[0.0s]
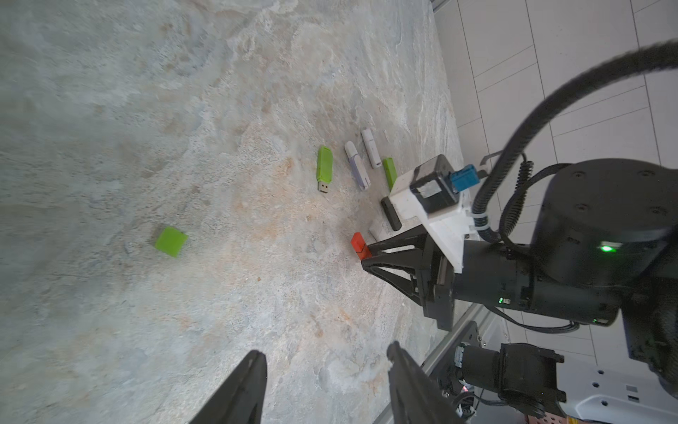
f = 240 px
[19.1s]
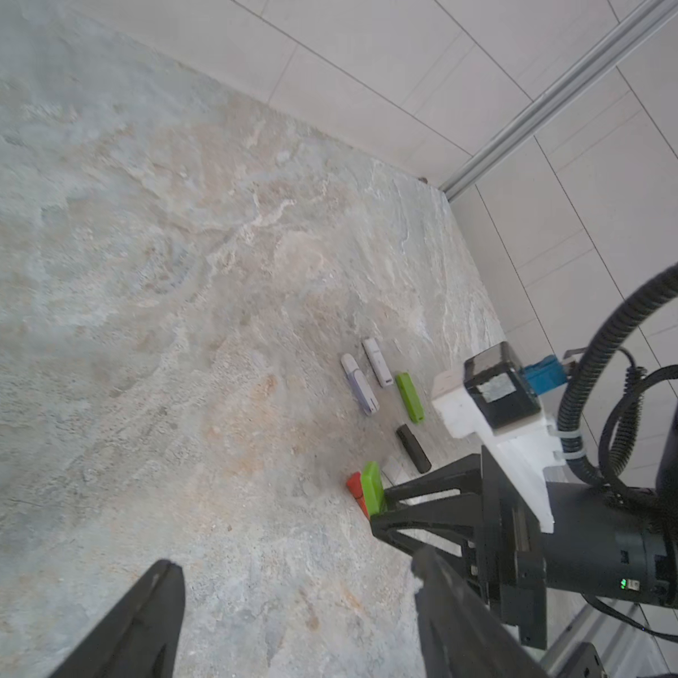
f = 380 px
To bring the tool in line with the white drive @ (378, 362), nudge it right.
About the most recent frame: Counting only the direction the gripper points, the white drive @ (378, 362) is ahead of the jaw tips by 31.6 centimetres.
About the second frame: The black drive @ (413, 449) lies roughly 33.5 centimetres from the fingertips.
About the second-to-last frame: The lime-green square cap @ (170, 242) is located 14.9 centimetres from the end effector's fingertips.
